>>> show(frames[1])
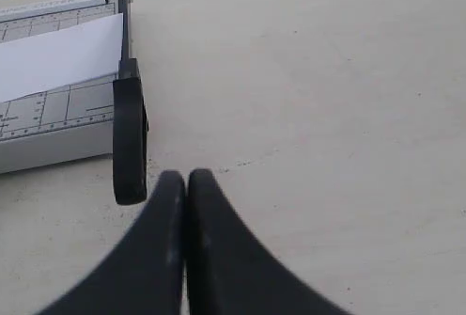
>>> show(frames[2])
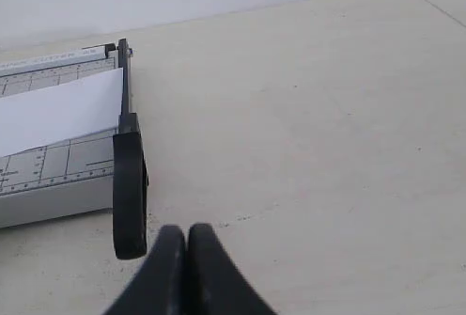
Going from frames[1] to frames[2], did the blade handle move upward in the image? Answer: no
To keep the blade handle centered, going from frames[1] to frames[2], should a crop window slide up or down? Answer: down
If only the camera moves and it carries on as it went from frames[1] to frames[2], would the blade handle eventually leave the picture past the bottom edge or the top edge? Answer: the bottom edge
